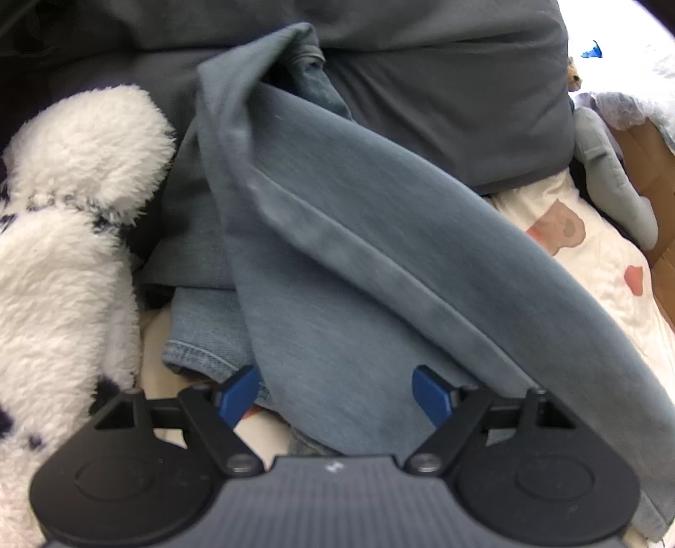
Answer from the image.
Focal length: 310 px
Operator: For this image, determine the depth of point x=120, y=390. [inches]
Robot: 5.1
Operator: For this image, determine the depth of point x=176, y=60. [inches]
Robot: 7.0
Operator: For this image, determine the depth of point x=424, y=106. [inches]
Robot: 11.3
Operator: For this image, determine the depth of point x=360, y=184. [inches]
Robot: 5.8
